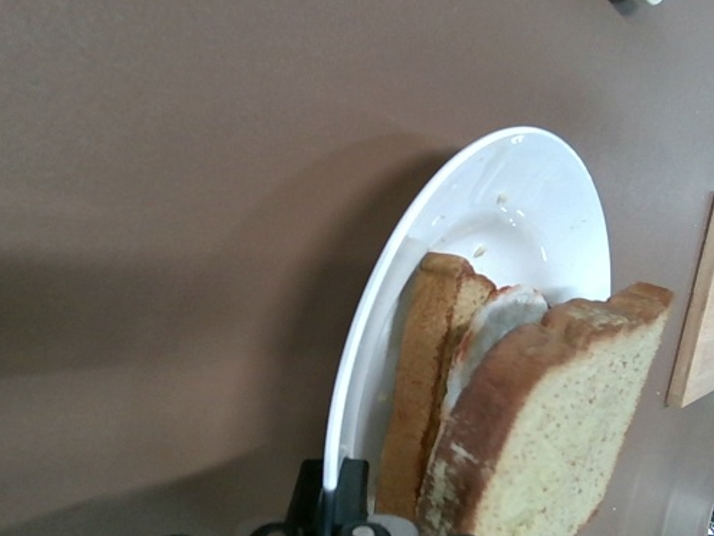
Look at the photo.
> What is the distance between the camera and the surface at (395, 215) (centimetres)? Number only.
20.1
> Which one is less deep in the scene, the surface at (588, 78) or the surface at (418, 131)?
surface at (418, 131)
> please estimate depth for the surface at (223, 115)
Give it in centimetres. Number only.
14.4
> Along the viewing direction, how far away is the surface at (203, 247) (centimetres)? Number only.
14.6
